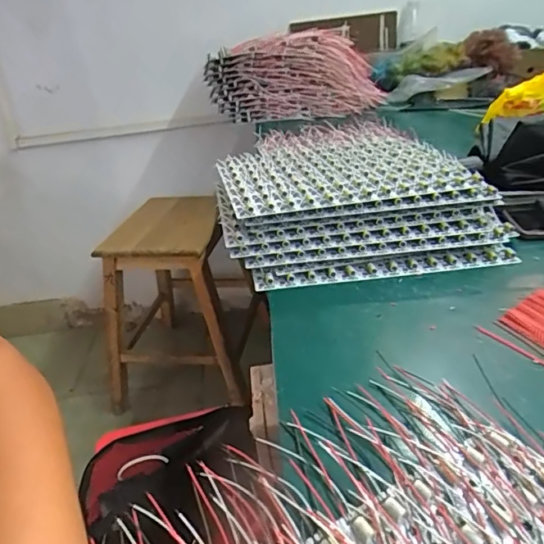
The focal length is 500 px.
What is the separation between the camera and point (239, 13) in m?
1.17

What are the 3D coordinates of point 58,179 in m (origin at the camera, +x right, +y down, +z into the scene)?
(-0.677, -0.292, 1.584)

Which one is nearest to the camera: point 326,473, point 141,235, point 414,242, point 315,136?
point 326,473

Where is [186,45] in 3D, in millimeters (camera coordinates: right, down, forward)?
(-223, -589, 1298)

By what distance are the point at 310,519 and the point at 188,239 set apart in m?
0.96

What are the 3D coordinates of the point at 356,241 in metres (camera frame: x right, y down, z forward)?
(0.093, -0.034, 0.547)

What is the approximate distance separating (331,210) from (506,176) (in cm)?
28.0

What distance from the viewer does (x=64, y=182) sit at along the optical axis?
1588 millimetres

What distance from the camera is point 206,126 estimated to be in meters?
1.34

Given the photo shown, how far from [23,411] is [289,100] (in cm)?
105.2

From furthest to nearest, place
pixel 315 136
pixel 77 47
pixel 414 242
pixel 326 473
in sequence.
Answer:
pixel 77 47
pixel 315 136
pixel 414 242
pixel 326 473

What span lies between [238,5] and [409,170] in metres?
0.76

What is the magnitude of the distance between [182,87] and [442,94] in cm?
66.5

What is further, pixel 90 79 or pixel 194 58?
pixel 90 79

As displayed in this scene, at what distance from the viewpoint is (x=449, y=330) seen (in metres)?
0.44

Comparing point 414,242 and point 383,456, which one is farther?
point 414,242

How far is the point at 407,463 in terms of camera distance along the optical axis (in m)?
0.31

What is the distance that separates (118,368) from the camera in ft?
4.36

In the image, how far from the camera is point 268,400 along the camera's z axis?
44.6 centimetres

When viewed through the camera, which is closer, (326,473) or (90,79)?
(326,473)

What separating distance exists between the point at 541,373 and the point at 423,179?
0.28 m

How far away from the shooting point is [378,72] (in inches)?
48.96

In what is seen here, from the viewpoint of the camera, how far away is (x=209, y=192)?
1.44m
